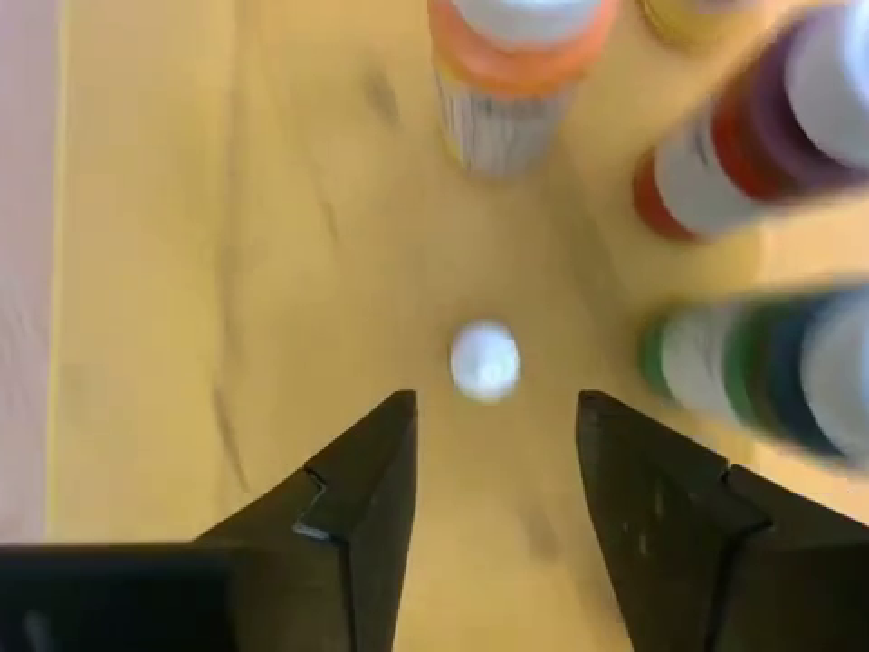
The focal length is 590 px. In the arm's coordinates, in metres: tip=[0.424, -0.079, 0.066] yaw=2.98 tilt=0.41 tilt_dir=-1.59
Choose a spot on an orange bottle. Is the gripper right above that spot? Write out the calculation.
Orange bottle: pixel (515, 46)
Going straight down, the gripper lands at: (501, 391)
Gap right in the picture ≈ 0.002 m
Gap up in the picture ≈ 0.064 m
Picture right, in the arm's axes = (cos(yaw), sin(yaw)) = (cos(2.98), sin(2.98)) = (-0.987, 0.161)
Picture up, in the arm's axes = (-sin(yaw), cos(yaw)) = (-0.161, -0.987)
Move = gap right * picture right + gap up * picture up = 0.002 * (-0.987, 0.161) + 0.064 * (-0.161, -0.987) = (-0.012, -0.063) m
Goal = tip + move = (0.424, -0.079) + (-0.012, -0.063) = (0.412, -0.142) m
Distance to move = sqrt((-0.012)^2 + (-0.063)^2) = 0.064 m
Lined up (within 0.02 m)? 0.064 >= 0.02, so no
